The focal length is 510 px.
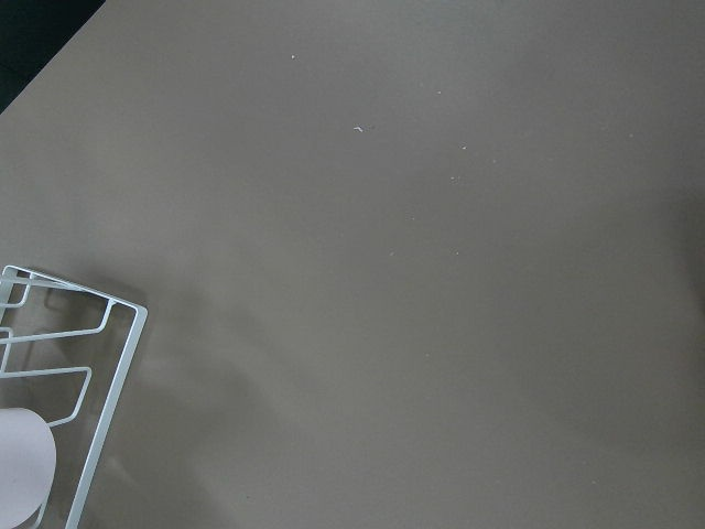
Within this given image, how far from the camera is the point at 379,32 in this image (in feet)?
1.370

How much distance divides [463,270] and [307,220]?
12.6cm

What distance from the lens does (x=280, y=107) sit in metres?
0.422

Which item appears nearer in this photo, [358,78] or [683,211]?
[683,211]

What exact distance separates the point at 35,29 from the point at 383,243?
39.5cm

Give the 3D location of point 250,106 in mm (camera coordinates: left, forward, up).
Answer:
(85, 427, 134)

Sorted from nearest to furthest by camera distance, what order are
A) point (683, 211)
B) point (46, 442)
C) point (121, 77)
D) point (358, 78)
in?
1. point (46, 442)
2. point (683, 211)
3. point (358, 78)
4. point (121, 77)

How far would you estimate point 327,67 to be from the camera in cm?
42.1

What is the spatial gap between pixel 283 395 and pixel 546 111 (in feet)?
0.962

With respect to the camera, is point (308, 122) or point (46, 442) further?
point (308, 122)

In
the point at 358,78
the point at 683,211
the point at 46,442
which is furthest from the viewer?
the point at 358,78

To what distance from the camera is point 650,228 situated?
365 millimetres

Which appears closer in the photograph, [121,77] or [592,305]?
[592,305]

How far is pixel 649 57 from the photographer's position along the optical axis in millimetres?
381

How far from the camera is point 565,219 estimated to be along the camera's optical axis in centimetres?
37.5

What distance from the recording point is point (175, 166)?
1.412ft

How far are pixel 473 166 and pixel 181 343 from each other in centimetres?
26.7

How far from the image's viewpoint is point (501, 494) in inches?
14.06

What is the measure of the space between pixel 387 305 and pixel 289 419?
0.113m

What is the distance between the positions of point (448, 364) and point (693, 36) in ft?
0.996

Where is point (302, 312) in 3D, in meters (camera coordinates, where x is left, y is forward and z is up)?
(0.039, 0.397, -0.035)

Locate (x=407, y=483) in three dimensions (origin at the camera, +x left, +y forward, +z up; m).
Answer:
(-0.039, 0.368, -0.155)

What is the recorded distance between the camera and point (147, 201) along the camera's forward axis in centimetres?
43.0
